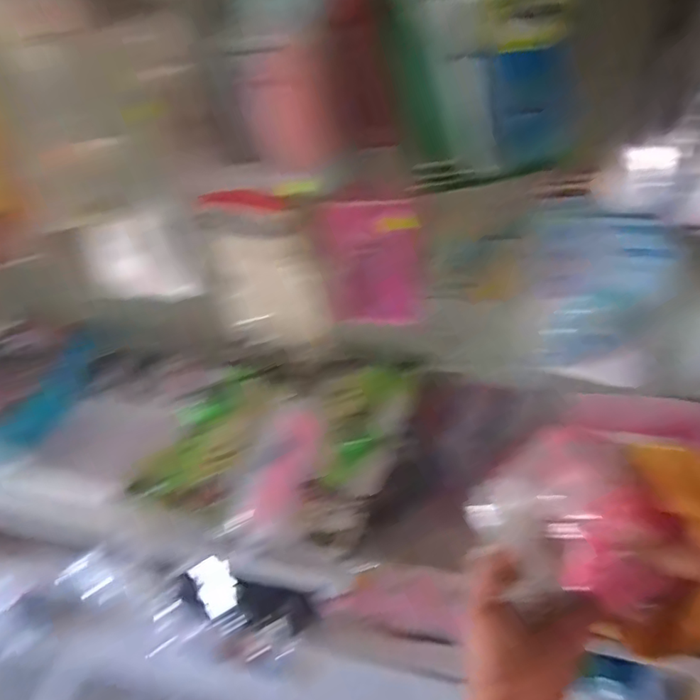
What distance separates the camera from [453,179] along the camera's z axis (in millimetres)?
355

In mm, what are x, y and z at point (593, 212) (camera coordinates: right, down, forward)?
(200, -113, 423)

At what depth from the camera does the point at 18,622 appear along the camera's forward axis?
126.0 cm

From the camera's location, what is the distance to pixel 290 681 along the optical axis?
3.631 ft

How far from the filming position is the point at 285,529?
1.728 feet

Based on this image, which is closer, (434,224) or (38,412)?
(434,224)

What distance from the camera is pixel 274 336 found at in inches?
24.89

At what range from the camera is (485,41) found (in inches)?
11.63

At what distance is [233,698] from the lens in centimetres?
109.8

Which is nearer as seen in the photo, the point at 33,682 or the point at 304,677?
the point at 304,677

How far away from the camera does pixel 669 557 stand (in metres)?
0.304

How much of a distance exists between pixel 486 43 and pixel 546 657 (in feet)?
1.243

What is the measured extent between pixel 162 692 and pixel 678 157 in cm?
131.1

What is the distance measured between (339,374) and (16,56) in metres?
0.477

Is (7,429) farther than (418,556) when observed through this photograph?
Yes

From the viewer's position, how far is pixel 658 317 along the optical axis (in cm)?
41.1

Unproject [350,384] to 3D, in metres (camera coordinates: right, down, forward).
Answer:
(0.000, 0.042, 0.632)

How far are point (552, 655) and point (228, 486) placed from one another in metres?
0.357

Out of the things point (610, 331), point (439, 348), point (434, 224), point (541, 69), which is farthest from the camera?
point (439, 348)

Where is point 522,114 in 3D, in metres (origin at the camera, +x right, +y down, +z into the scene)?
(0.110, -0.150, 0.329)

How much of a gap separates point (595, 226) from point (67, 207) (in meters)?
0.546

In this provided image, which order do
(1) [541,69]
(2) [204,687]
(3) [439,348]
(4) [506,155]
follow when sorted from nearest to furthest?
(1) [541,69]
(4) [506,155]
(3) [439,348]
(2) [204,687]

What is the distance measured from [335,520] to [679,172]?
419 mm
